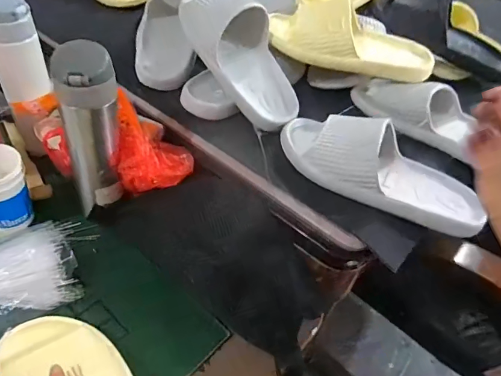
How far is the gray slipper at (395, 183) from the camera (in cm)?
49.0
